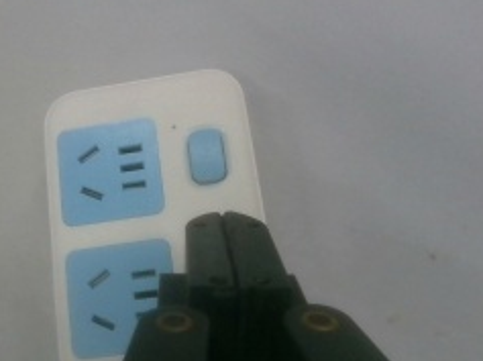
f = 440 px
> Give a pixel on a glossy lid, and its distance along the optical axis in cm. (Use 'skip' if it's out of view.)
skip
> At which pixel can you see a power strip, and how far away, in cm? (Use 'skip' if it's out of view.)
<139, 168>, 14.5 cm
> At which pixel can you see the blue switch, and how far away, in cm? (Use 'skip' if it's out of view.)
<206, 156>, 14.3 cm
